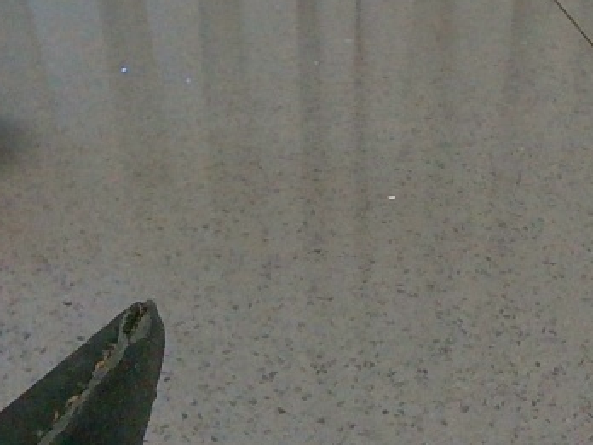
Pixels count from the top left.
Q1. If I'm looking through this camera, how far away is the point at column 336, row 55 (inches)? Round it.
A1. 20

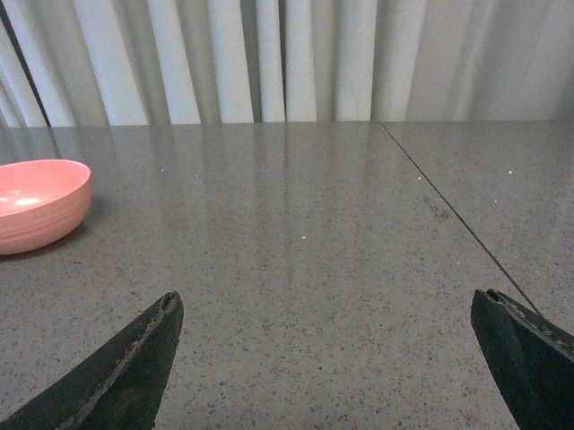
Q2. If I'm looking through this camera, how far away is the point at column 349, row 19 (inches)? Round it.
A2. 24

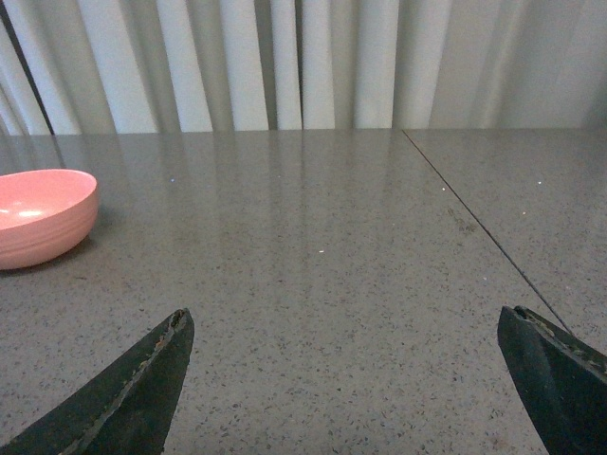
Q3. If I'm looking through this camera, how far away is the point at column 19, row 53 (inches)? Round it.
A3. 25

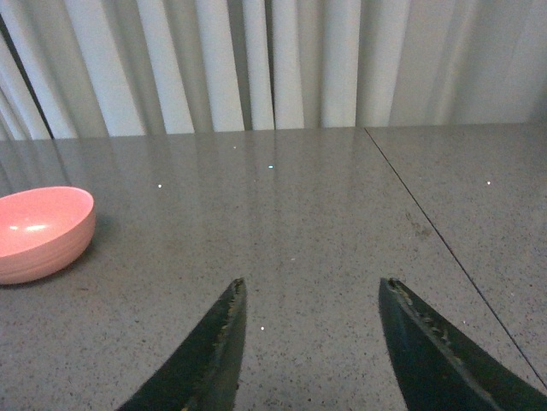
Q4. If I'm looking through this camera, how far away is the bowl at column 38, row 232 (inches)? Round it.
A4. 16

